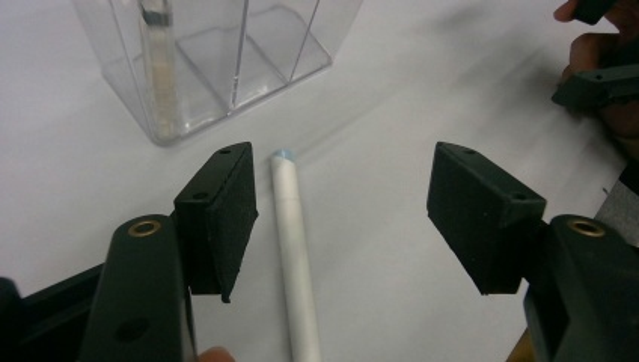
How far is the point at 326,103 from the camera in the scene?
0.209 metres

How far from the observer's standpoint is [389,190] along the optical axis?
0.198 meters

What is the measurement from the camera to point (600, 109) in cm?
28.4

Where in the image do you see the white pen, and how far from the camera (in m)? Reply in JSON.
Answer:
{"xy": [294, 249], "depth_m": 0.157}

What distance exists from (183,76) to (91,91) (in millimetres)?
74

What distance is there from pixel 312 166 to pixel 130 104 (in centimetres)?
9.7

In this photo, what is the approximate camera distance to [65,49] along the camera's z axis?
17.2 centimetres

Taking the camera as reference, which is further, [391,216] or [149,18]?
[391,216]

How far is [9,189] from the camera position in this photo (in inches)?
5.53

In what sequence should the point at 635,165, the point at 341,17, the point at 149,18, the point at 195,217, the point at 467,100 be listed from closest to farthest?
the point at 195,217
the point at 149,18
the point at 341,17
the point at 467,100
the point at 635,165

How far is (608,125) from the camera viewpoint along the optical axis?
286 mm

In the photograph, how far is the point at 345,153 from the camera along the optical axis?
0.653 ft

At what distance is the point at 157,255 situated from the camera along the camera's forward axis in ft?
0.202

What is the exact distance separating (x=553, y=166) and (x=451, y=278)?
13.9 centimetres

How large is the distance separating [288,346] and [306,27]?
0.496ft

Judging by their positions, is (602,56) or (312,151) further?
(602,56)

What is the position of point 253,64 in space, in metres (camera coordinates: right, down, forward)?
(-0.031, -0.056, 0.156)

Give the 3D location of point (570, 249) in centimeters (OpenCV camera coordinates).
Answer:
(4.8, 1.3, 6.2)

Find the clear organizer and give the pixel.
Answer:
[217, 61]
